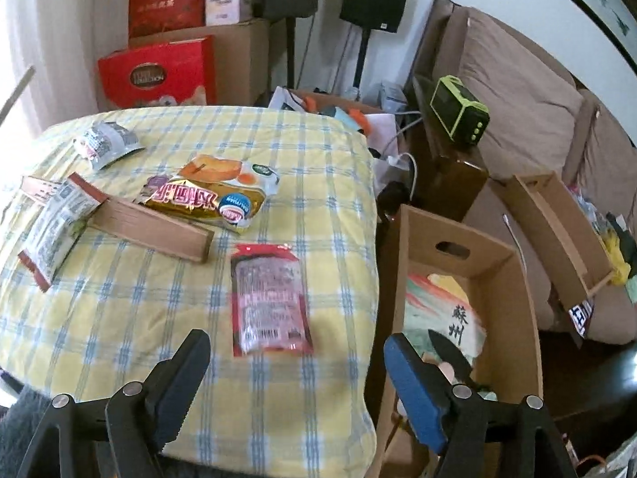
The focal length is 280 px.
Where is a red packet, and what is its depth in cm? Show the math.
Pixel: (269, 296)
Edges: (230, 300), (305, 297)
Size in pixels = √((305 − 230)² + (300 − 297)²) = 75 px
Physical size ≈ 4.9 cm
Distance = focal length × physical size ÷ size in pixels = 280 × 4.9 ÷ 75 = 18.3 cm
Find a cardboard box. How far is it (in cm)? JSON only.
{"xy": [524, 285], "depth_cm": 32.4}
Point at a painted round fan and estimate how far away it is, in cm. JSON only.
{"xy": [443, 303], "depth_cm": 41.1}
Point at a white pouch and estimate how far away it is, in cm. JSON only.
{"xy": [105, 139], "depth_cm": 23.5}
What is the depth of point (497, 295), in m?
0.392
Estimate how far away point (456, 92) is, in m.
0.372
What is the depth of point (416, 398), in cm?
7.4
